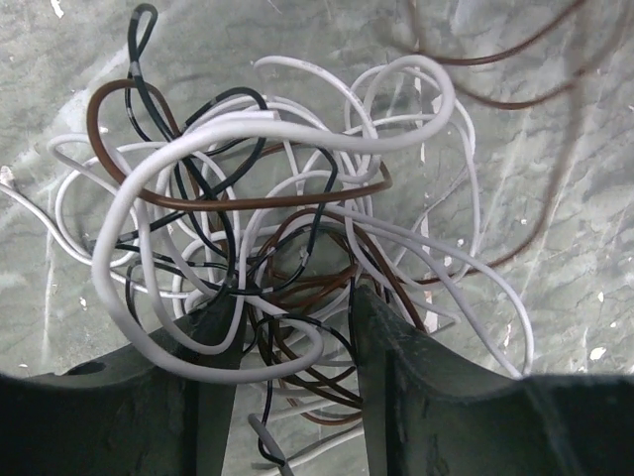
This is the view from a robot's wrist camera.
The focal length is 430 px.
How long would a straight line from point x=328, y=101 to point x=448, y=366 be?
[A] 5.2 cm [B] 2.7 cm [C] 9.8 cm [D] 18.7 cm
[C]
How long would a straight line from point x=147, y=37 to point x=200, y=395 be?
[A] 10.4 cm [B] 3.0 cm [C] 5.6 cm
[A]
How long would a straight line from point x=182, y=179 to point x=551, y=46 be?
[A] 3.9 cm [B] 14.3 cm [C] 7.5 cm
[B]
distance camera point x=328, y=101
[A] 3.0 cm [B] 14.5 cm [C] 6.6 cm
[B]
